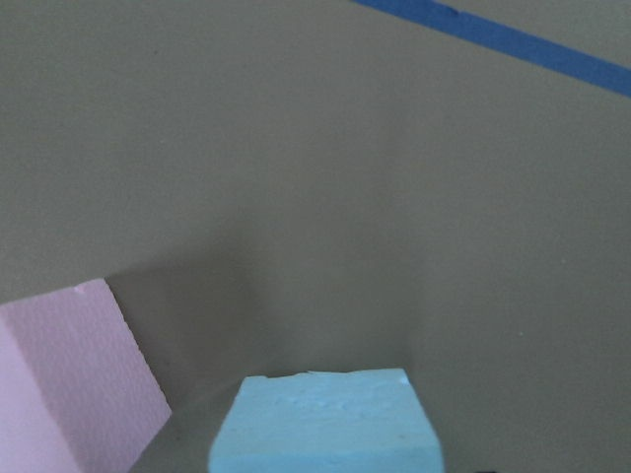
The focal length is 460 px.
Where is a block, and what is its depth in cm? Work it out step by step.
Location: (360, 421)
Edges: (225, 420), (428, 420)
Span in the image = 428 - 225 = 203 px
Physical span ≈ 6.2 cm
Distance from the camera = focal length * physical span / span in the image = 460 * 6.2 / 203 = 14.0 cm
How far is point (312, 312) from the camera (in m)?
0.18
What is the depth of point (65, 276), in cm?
17.7
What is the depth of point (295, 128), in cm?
17.4
